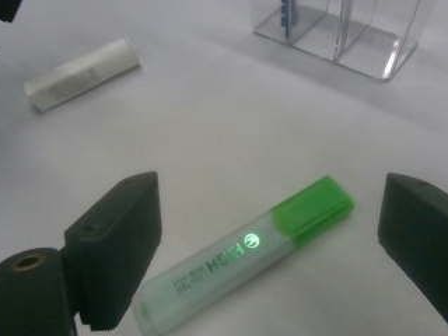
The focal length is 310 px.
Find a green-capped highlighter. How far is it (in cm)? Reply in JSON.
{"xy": [175, 296], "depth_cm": 13.9}
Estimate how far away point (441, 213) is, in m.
0.071
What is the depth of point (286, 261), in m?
0.159
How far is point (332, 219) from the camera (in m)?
0.156
